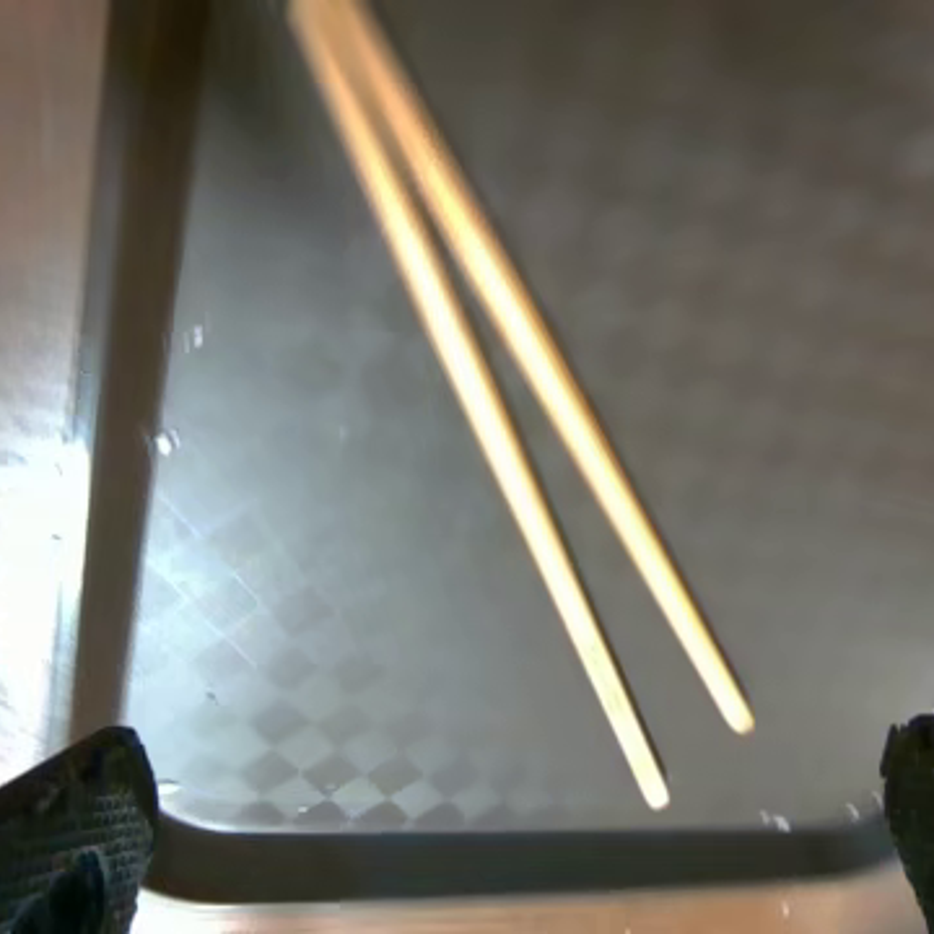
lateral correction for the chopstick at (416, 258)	Left.
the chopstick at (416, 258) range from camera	17.6 centimeters.
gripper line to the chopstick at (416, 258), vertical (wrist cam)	3.4 centimeters up.
